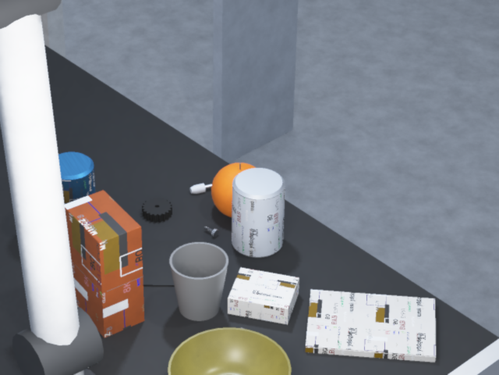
Between the point at x=463, y=274 and the gear seen at x=157, y=209, the greater distance from the camera belongs to the point at x=463, y=274.
Seen from the camera, the plug seen at x=199, y=188 lies at a depth of 2.2 m.
The estimated depth of the book seen at x=371, y=326 from the camera is 1.9 m.
